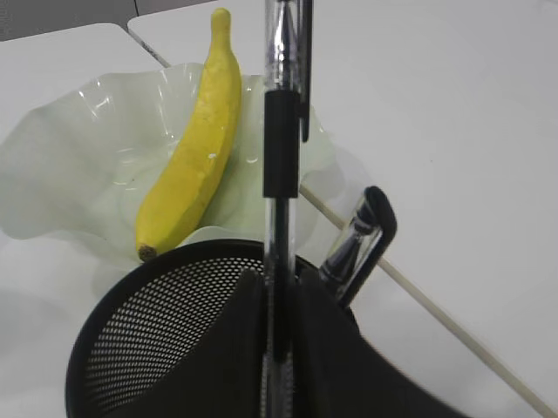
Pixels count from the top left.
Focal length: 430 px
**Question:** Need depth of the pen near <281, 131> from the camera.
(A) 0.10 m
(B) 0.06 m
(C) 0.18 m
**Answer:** A

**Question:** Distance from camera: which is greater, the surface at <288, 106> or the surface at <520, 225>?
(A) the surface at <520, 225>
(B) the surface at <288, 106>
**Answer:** A

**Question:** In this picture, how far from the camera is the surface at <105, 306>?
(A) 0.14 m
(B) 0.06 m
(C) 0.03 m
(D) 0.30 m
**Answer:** A

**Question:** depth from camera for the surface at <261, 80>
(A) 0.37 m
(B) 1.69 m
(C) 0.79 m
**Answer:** A

